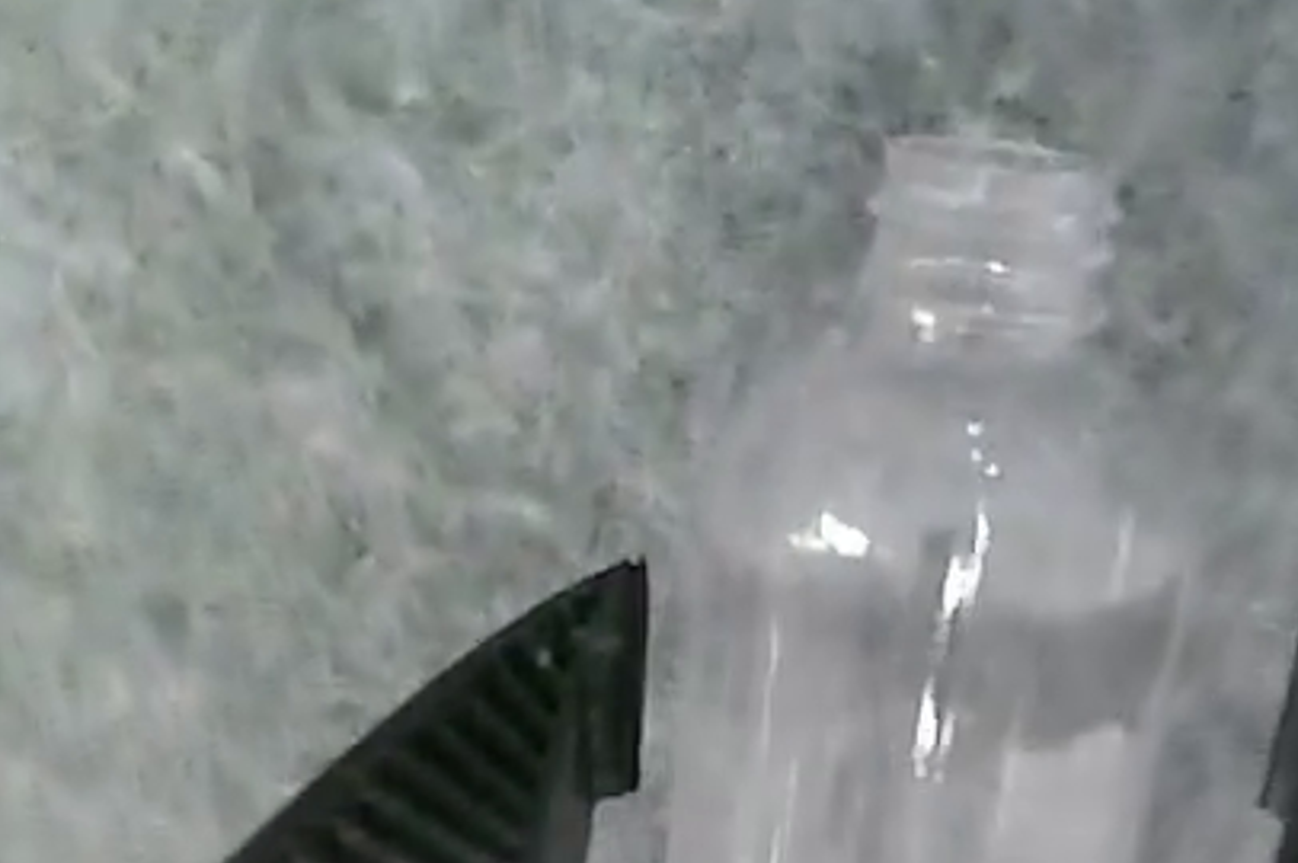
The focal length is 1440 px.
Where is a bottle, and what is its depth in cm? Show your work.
Position in the image: (931, 602)
Edge pixels: (682, 639), (1171, 663)
Size in pixels = sqrt((1171 - 682)^2 + (663 - 639)^2) = 490 px
Actual size ≈ 5.0 cm
Depth = focal length * actual size / size in pixels = 1440 * 5.0 / 490 = 14.7 cm
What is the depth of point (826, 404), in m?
0.14
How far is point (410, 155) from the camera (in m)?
0.13
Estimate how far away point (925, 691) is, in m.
0.14
